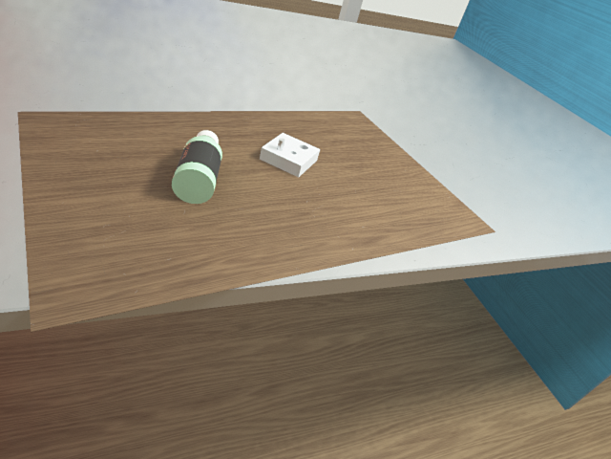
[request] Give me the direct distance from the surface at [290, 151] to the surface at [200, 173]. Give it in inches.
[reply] 7 inches
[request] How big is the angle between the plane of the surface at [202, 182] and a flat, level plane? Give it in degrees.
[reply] 90°
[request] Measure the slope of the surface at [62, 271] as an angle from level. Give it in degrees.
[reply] 0°
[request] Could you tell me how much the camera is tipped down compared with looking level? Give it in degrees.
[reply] 38°
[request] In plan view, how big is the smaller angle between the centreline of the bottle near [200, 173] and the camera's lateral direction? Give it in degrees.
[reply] 88°
